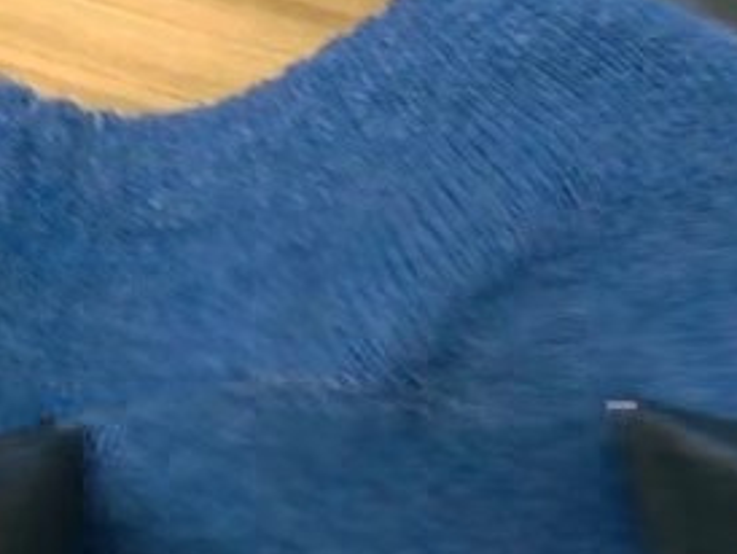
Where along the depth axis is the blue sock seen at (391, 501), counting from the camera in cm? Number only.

10.3

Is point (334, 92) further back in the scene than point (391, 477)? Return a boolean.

True

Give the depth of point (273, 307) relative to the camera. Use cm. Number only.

11.4

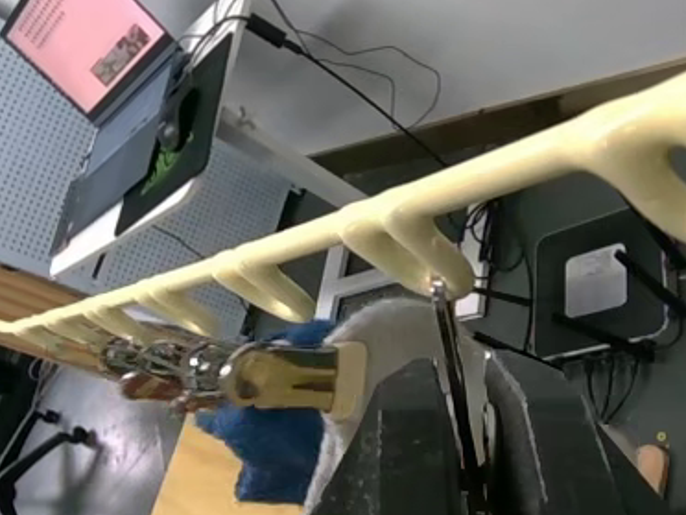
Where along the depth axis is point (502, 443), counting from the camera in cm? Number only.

8.1

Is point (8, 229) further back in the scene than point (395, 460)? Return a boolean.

True

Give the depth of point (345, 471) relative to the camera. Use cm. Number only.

7.3

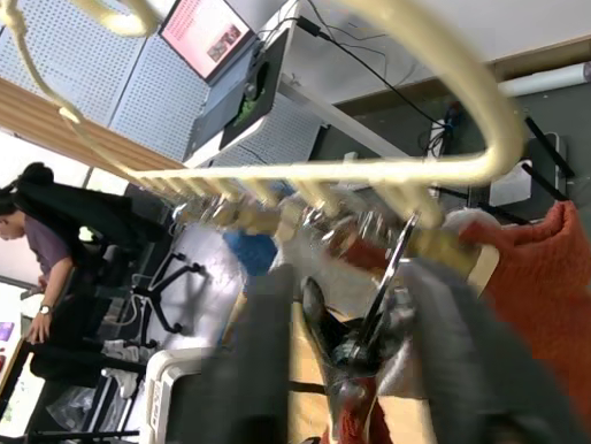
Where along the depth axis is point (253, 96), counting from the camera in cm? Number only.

112.1

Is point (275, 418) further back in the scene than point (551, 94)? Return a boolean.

False

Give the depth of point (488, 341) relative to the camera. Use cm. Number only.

7.3

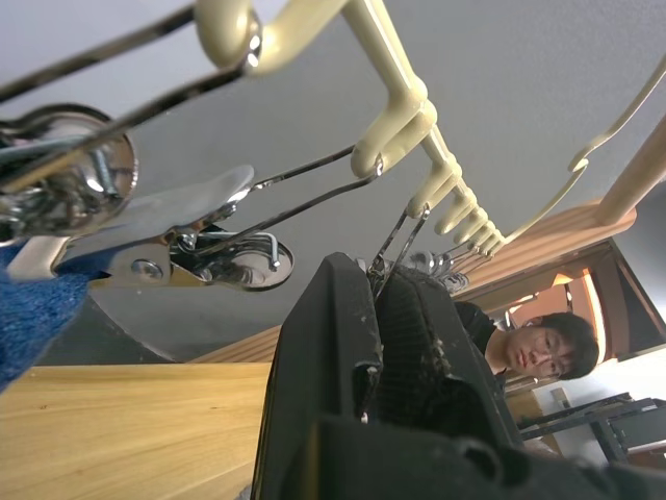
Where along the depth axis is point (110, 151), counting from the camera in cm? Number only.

10.9

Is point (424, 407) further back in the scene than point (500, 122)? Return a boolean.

False

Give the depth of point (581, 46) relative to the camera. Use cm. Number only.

48.3

